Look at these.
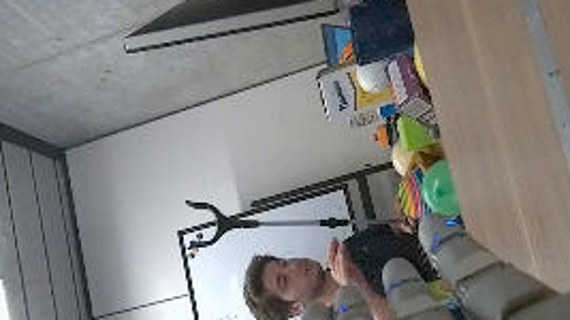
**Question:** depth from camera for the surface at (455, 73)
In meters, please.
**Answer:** 0.43 m

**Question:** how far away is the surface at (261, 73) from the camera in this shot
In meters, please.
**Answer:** 2.42 m

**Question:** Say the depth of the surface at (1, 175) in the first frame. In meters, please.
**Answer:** 2.05 m

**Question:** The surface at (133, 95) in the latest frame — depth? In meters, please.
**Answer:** 2.27 m

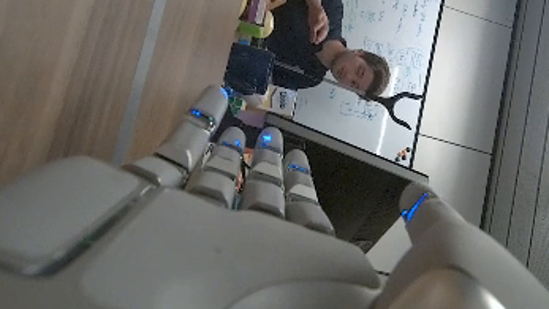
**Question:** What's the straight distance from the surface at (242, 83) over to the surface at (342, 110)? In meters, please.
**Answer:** 1.39 m

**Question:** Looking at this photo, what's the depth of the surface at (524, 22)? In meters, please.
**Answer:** 2.08 m

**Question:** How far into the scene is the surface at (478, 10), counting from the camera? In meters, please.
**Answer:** 2.20 m

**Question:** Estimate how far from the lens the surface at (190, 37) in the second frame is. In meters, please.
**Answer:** 0.35 m

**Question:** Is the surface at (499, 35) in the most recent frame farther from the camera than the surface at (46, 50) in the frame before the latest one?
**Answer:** yep

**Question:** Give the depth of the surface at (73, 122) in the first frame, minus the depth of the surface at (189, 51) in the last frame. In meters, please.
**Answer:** 2.00 m

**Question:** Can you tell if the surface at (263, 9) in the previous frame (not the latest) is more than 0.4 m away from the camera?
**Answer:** yep

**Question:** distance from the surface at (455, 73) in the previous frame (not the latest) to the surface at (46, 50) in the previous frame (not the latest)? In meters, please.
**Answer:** 1.71 m

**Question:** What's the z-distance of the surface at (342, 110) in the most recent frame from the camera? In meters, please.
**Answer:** 2.00 m

